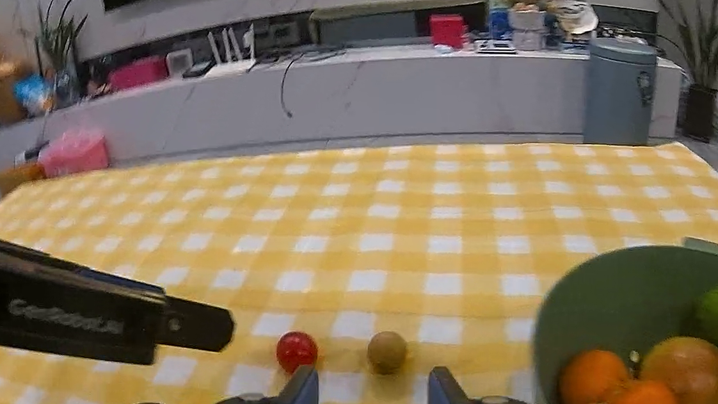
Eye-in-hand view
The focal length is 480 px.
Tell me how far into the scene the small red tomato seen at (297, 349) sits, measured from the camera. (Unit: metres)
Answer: 0.314 metres
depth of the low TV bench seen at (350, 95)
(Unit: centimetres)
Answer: 173.6 centimetres
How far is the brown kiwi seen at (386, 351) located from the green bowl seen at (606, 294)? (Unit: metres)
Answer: 0.143 metres
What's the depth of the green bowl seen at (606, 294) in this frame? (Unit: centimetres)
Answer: 26.8 centimetres
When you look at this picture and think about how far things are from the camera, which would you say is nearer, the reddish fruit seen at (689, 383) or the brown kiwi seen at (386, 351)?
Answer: the reddish fruit
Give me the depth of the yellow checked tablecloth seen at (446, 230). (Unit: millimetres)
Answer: 455 millimetres
